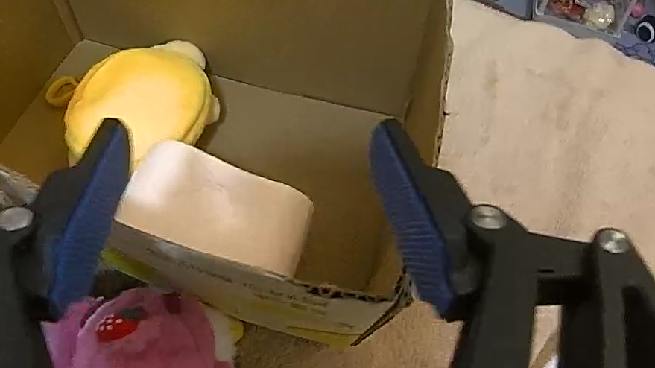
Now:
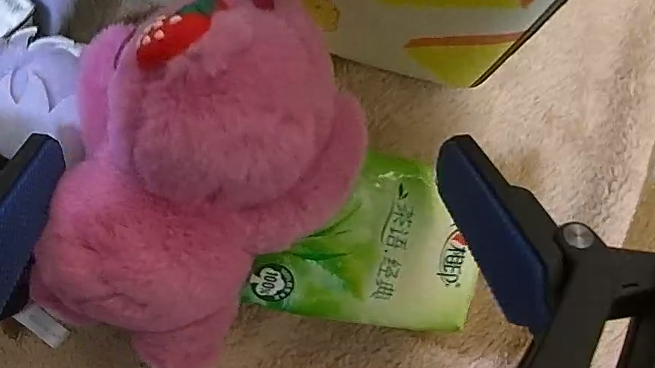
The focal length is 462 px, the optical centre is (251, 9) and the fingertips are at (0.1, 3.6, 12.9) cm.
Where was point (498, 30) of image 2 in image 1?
[341, 332]
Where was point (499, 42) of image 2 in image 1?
[348, 335]
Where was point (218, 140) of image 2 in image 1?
out of view
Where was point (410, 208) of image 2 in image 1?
out of view
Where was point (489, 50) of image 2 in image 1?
[343, 337]
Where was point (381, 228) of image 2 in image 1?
out of view
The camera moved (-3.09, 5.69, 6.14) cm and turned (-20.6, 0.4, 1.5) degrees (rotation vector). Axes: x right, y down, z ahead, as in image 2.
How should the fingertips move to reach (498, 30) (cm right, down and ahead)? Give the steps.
In image 1: (341, 332)
Lens distortion: large, but it mostly cancels out here
Corrected for the turn = (341, 332) rotated by (20.6, -0.4, -1.5) degrees = (329, 125)
Parallax in x = 329 - 498 = -169 px
Pixels from centre = 329 - 251 = 78 px
Depth = (focal length * move right - pixels from centre * move ahead) / parallax = (462 * (-3.09) - 78 * 6.14) / (-169) = (-1427.58 - 478.92) / (-169) = -1906.5 / (-169) = 11.3 cm
Right of the camera ≈ 6.7 cm
Down from the camera ≈ 0.6 cm
Offset = (right, down, depth) - fingertips = (6.7, 0.6, 11.3) - (0.1, 3.6, 12.9) = (6.6, -3.0, -1.6) cm
Would closing now pinch that exact spot? no
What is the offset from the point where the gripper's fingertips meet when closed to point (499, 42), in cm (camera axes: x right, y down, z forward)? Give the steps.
In image 1: (348, 335)
Lens distortion: large, but it mostly cancels out here
Corrected for the turn = (348, 335) rotated by (20.6, -0.4, -1.5) degrees = (335, 127)
Parallax in x = 335 - 499 = -164 px
Pixels from centre = 335 - 251 = 84 px
Depth = (focal length * move right - pixels from centre * move ahead) / parallax = (462 * (-3.09) - 84 * 6.14) / (-164) = (-1427.58 - 515.76) / (-164) = -1943.34 / (-164) = 11.8 cm
Right of the camera ≈ 7.1 cm
Down from the camera ≈ 1.0 cm
Offset = (right, down, depth) - fingertips = (7.1, 1.0, 11.8) - (0.1, 3.6, 12.9) = (7.0, -2.6, -1.1) cm
Would closing now pinch that exact spot? no
